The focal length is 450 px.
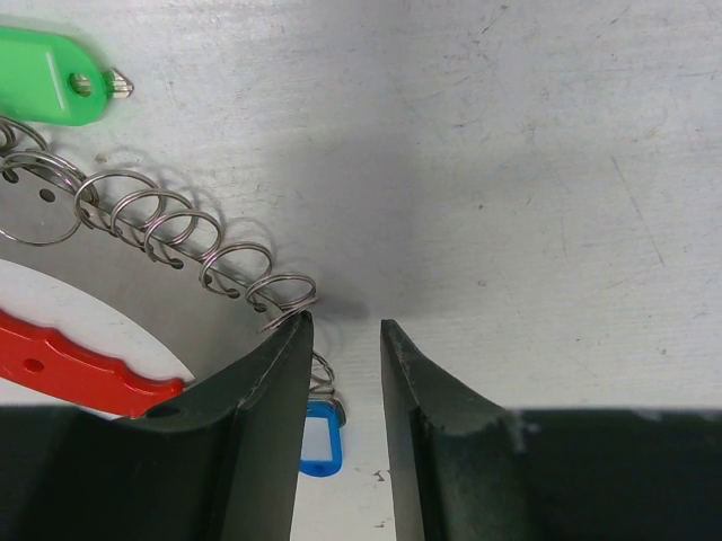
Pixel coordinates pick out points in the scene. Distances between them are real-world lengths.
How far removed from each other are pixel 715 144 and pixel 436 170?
82 mm

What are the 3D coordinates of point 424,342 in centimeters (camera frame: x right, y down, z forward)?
(2.5, 2.5, 16.6)

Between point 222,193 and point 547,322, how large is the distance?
0.400 feet

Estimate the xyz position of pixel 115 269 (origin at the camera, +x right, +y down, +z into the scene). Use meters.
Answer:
(-0.079, -0.002, 0.143)

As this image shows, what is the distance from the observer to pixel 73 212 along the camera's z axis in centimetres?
13.1

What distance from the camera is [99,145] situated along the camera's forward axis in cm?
12.5

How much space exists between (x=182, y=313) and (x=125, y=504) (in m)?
0.12

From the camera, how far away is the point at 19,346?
0.511 ft

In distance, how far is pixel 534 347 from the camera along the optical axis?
0.17m

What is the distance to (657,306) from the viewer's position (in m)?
0.16

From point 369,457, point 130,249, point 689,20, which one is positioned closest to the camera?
point 689,20

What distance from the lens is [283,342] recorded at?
11.6cm

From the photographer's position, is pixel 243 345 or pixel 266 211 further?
pixel 243 345

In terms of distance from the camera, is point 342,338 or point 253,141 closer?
point 253,141

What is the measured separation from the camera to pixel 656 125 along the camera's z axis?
125 millimetres

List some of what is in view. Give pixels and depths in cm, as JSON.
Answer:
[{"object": "red tag", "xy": [78, 366], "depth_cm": 16.3}, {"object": "blue tag", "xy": [319, 440], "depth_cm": 18.9}, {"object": "green tag", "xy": [45, 77], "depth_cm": 11.0}]

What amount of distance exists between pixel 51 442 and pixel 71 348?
0.15 m

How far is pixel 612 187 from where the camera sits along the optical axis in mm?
135
